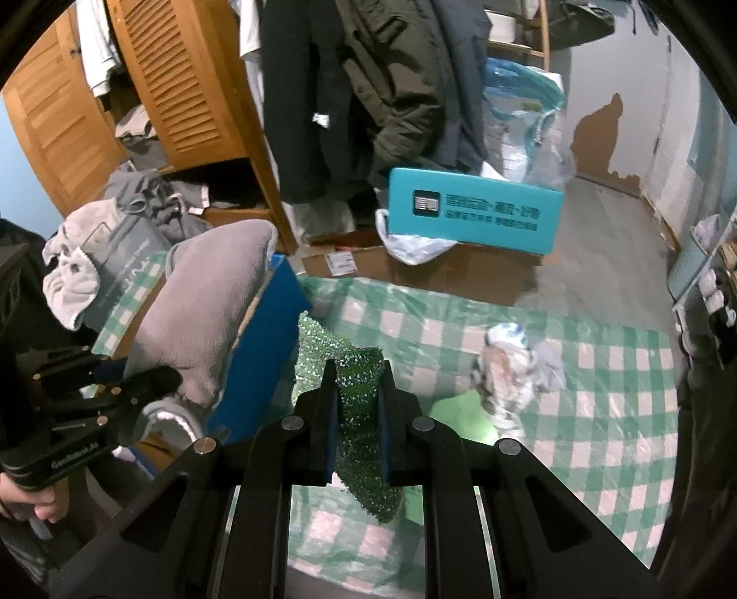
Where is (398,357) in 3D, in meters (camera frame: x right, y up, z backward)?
(0.053, -0.076, -0.358)

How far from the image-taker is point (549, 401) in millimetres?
288

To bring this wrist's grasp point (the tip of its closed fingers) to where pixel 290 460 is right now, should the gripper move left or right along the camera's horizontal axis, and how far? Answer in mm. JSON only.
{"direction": "left", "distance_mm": 19}

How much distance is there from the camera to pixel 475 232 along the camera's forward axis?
50.5cm

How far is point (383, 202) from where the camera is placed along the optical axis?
0.671 meters

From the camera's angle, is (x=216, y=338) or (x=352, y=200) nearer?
(x=216, y=338)

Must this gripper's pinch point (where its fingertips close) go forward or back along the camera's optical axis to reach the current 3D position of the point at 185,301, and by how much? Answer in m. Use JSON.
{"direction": "forward", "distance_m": 0.040}

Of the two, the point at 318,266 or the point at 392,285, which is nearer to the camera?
the point at 392,285

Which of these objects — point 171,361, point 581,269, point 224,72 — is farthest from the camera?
point 581,269

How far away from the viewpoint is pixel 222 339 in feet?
0.561

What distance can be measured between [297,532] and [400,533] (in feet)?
0.372

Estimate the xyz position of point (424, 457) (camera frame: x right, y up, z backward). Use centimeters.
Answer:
(1.8, -4.3, -6.6)

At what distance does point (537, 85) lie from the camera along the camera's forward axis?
1.006 ft

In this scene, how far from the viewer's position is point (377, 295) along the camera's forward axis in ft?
1.330

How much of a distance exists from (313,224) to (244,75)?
518 mm

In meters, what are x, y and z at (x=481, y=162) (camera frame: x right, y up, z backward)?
(0.227, 0.247, -0.441)

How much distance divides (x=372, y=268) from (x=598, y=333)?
613mm

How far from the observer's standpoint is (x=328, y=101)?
48.8 cm

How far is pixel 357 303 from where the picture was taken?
1.313ft

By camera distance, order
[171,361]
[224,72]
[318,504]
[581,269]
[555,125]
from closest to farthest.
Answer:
[171,361] < [318,504] < [555,125] < [224,72] < [581,269]

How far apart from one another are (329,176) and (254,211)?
1.308ft

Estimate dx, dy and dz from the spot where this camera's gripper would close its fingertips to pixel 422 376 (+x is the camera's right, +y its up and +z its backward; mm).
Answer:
(81, -62, -213)

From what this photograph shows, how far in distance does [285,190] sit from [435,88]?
41.2cm

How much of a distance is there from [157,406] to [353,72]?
2.083 feet

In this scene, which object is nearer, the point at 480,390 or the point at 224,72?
the point at 480,390

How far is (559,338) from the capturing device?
319mm

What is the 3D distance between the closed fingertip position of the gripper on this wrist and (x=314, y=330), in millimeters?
36
